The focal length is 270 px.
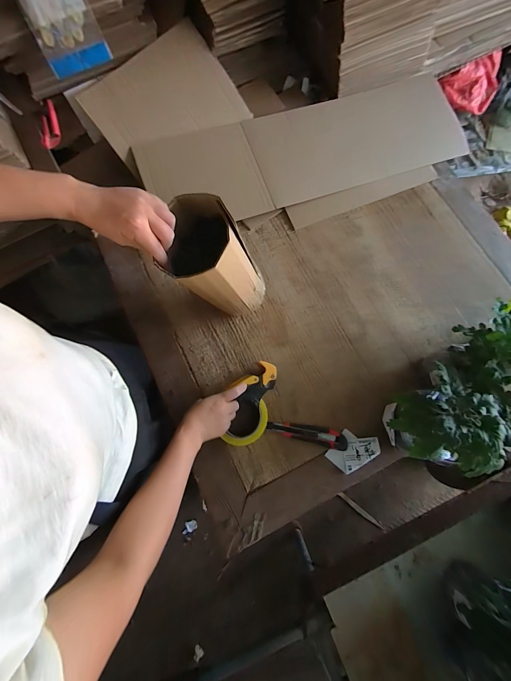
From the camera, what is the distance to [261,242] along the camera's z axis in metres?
0.729

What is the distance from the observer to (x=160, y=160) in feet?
2.423

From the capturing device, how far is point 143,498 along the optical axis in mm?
369

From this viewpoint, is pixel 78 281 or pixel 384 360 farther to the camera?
pixel 78 281

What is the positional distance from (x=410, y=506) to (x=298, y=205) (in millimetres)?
1245

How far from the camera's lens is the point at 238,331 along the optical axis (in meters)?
0.671

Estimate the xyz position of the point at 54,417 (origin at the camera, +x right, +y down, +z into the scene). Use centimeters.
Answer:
(-14.8, 5.7, 20.0)

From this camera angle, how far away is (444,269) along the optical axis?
2.300 feet

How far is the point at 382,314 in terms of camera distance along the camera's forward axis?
67.5 cm

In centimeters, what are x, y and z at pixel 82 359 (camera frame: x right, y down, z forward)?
(-18.2, 2.0, 28.5)

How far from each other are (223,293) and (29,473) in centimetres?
33.2

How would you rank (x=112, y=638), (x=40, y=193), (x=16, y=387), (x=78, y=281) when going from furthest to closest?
(x=78, y=281) > (x=40, y=193) > (x=112, y=638) > (x=16, y=387)

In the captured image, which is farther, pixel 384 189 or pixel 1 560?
pixel 384 189

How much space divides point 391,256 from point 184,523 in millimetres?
1229

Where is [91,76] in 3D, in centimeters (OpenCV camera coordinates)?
(-41.7, -67.2, 68.9)

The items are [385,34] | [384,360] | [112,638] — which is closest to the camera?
[112,638]

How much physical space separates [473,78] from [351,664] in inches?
78.55

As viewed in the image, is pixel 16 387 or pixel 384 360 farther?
pixel 384 360

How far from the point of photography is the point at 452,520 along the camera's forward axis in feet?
2.268

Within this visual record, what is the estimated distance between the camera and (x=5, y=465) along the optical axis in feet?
0.559

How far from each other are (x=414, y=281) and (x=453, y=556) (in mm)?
720

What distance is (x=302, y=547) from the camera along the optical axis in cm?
101.2

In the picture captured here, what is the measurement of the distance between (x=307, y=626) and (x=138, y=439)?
0.715m
